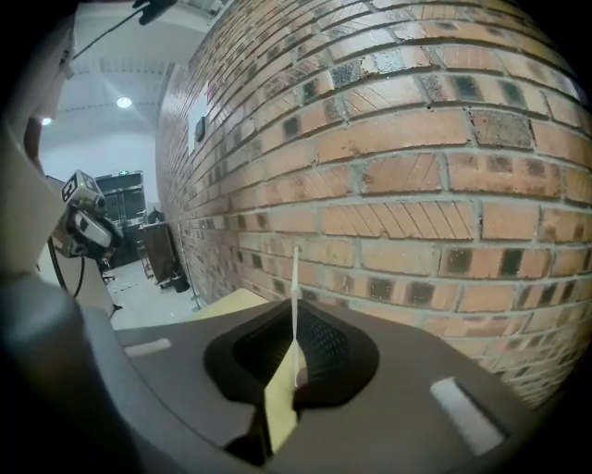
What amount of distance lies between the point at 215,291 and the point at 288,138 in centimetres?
99.5

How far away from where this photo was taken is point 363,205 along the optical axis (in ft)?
0.643

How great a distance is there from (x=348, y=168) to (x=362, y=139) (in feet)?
0.156

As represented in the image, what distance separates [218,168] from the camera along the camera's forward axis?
16.73 inches

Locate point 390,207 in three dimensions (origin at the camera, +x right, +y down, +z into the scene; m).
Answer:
(0.132, -0.034, 0.173)

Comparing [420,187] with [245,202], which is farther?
[245,202]

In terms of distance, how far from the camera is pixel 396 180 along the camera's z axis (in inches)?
6.27

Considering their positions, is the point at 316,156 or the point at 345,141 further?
the point at 316,156

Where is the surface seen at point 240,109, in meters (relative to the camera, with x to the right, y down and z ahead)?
(-0.157, -0.342, 0.301)

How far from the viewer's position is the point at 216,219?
51.8cm

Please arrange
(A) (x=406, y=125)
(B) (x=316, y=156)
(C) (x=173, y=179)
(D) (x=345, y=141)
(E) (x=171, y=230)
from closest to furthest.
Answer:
1. (A) (x=406, y=125)
2. (D) (x=345, y=141)
3. (B) (x=316, y=156)
4. (C) (x=173, y=179)
5. (E) (x=171, y=230)

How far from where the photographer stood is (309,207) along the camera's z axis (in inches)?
9.97

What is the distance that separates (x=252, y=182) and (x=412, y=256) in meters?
0.362

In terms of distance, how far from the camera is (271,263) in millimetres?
362

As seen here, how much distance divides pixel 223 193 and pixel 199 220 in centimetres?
38.4

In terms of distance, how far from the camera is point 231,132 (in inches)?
13.49

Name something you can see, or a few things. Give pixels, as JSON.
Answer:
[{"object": "card", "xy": [294, 291]}]

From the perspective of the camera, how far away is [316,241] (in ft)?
0.857
